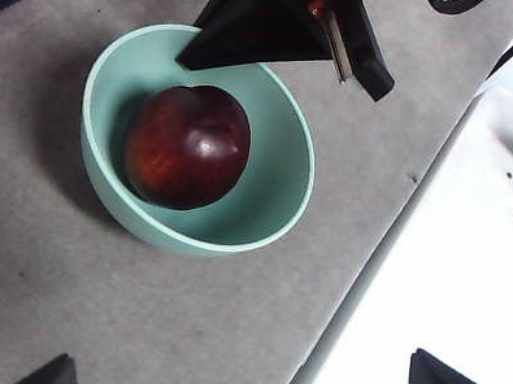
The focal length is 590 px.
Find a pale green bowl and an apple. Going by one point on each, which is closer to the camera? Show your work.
Pale green bowl: pixel (268, 200), depth: about 32.0 cm
Apple: pixel (187, 138), depth: about 28.0 cm
Compare the depths: 28.0 < 32.0
Closer to the camera: apple
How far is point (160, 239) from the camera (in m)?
0.269
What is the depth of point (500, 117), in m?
0.500
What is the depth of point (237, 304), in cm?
33.4
